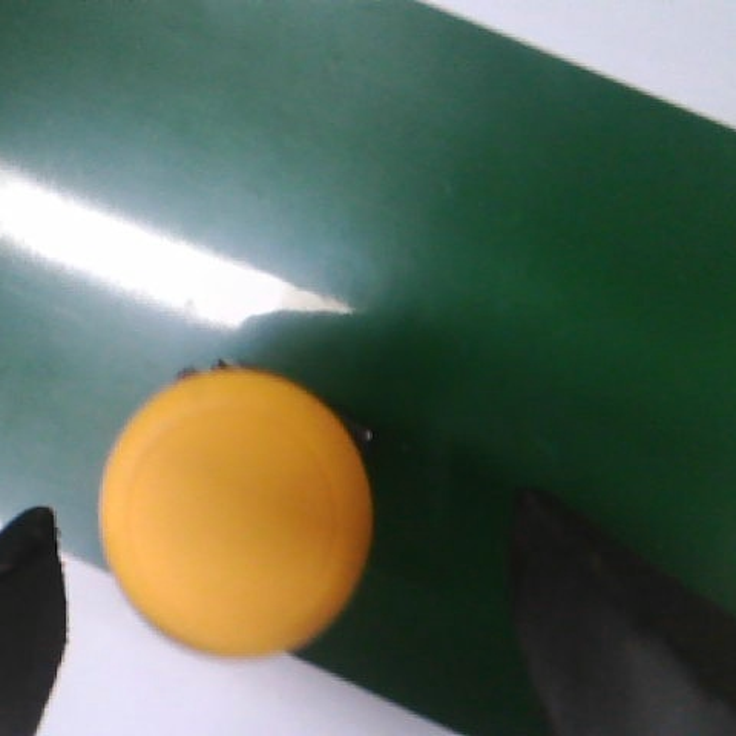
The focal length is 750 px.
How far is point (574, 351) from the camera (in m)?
0.17
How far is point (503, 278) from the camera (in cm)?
17.6
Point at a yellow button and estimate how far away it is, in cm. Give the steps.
Location: (238, 511)
Edges: (175, 638), (300, 387)
Apparent span = √((300 − 175)² + (638 − 387)²) = 280 px
Physical span ≈ 4.3 cm
Depth = focal length × physical span / apparent span = 750 × 4.3 / 280 = 11.5 cm
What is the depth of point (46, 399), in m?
0.18
